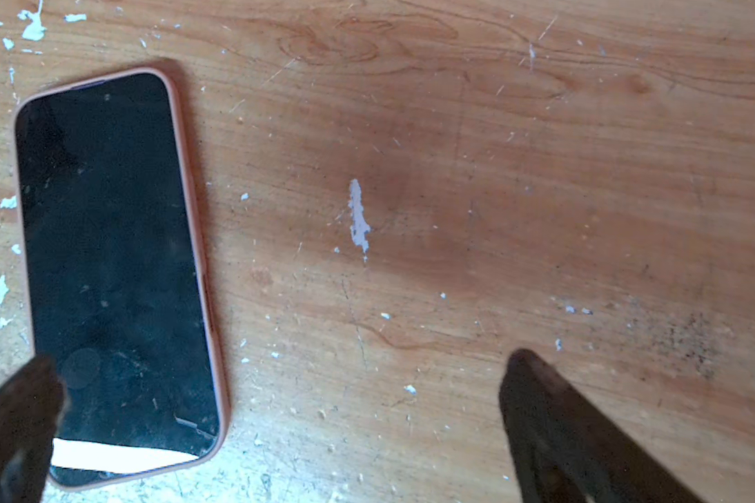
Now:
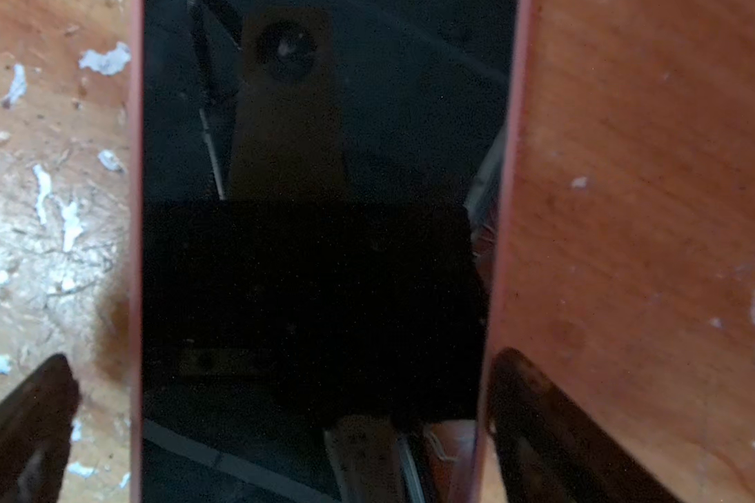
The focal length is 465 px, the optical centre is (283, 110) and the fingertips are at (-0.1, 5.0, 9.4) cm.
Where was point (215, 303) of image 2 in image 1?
[69, 304]
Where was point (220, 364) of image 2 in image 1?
[76, 337]
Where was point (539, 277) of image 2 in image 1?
[238, 251]
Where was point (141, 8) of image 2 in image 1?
[18, 172]
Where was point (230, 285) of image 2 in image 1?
[75, 293]
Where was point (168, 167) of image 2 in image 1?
[37, 241]
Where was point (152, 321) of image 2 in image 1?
[39, 328]
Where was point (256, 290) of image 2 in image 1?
[88, 292]
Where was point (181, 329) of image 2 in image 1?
[53, 327]
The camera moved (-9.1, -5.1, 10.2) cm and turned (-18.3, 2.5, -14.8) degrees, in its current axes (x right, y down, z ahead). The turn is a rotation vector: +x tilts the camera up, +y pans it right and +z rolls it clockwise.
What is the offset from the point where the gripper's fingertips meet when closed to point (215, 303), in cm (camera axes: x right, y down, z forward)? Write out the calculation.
Same point in image 1: (69, 304)
Lens distortion: small
With the camera's turn undone = (69, 304) rotated by (18.3, -2.5, 14.8) degrees = (35, 89)
Shift in y = 89 - 303 = -214 px
Pixels from centre = 89 - 110 = -21 px
Depth = (focal length * move down - pixels from centre * move ahead) / shift = (465 * (-5.1) - (-21) * 10.2) / (-214) = (-2371.5 - (-214.2)) / (-214) = -2157.3 / (-214) = 10.1 cm
Right of the camera ≈ -1.5 cm
Down from the camera ≈ 3.9 cm
Offset = (right, down, depth) - fingertips = (-1.5, 3.9, 10.1) - (-0.1, 5.0, 9.4) = (-1.4, -1.1, 0.7) cm
Between the fingers? maybe
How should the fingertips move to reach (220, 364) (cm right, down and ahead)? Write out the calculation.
Same point in image 1: (76, 337)
Lens distortion: small
With the camera's turn undone = (76, 337) rotated by (18.3, -2.5, 14.8) degrees = (38, 120)
Shift in y = 120 - 364 = -244 px
Pixels from centre = 120 - 110 = 10 px
Depth = (focal length * move down - pixels from centre * move ahead) / shift = (465 * (-5.1) - 10 * 10.2) / (-244) = (-2371.5 - 102) / (-244) = -2473.5 / (-244) = 10.1 cm
Right of the camera ≈ -1.4 cm
Down from the camera ≈ 5.2 cm
Offset = (right, down, depth) - fingertips = (-1.4, 5.2, 10.1) - (-0.1, 5.0, 9.4) = (-1.3, 0.2, 0.7) cm
Between the fingers? maybe
